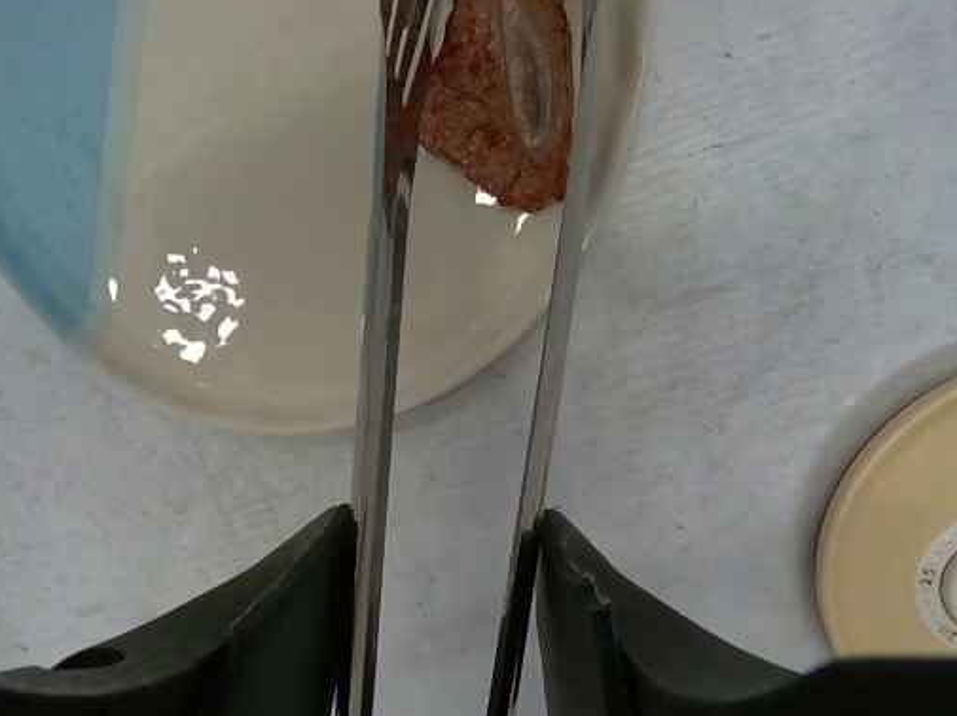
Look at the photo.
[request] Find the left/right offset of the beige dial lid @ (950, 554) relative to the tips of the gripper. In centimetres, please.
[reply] 13.1 centimetres to the right
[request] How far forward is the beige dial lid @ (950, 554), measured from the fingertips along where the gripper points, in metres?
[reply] 0.020 metres
